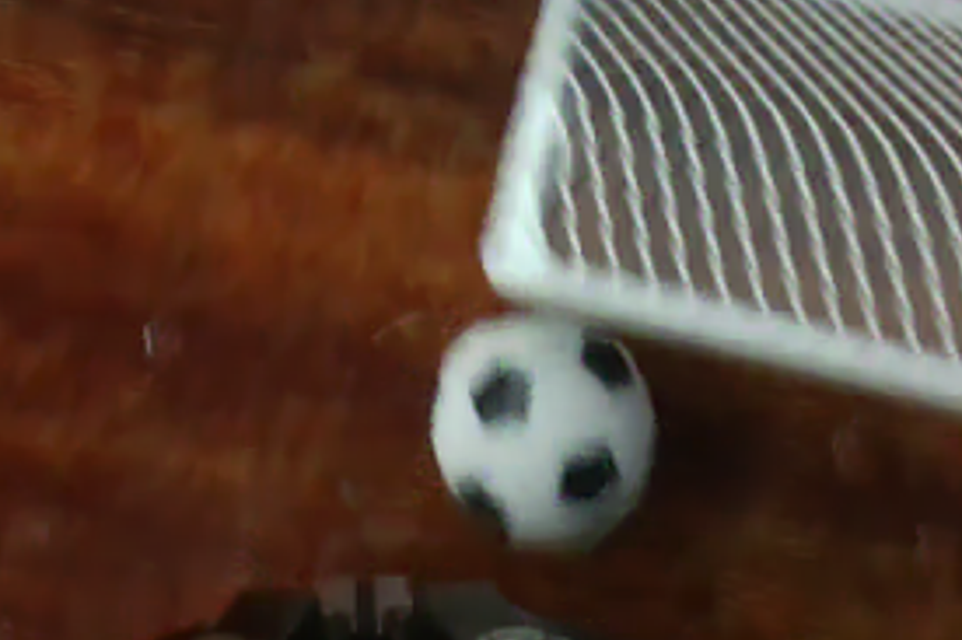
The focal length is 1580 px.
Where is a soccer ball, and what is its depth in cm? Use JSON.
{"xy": [543, 428], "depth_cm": 24.1}
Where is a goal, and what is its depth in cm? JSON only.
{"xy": [946, 222], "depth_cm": 26.4}
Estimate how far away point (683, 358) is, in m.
0.272
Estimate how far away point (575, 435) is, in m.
0.240
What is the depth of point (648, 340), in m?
0.273
